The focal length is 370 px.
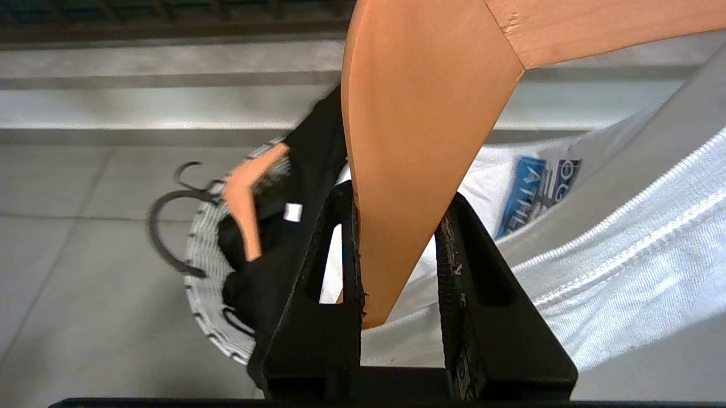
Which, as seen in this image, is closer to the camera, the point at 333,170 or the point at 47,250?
the point at 333,170

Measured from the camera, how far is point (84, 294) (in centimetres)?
87.4

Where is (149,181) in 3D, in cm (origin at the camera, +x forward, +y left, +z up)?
(100.8, 60.2, 6.9)

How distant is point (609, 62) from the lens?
0.67 metres

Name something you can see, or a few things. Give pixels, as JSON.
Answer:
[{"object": "wooden hanger", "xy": [414, 141]}]

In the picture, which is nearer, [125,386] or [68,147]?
[125,386]

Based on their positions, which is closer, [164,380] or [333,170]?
[333,170]

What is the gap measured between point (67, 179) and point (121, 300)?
1.485 feet

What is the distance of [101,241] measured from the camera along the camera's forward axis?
3.079ft

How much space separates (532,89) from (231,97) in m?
0.69

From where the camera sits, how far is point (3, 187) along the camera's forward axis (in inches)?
41.78

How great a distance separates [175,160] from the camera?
1.03 metres

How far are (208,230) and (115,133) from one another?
0.72 m

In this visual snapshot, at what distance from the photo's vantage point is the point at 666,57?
669mm

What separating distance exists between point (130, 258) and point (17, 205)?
0.43 meters

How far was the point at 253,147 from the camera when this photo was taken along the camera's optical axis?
101.1 cm

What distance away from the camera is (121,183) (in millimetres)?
1017

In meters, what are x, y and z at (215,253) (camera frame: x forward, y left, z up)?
(0.570, 0.237, -0.073)
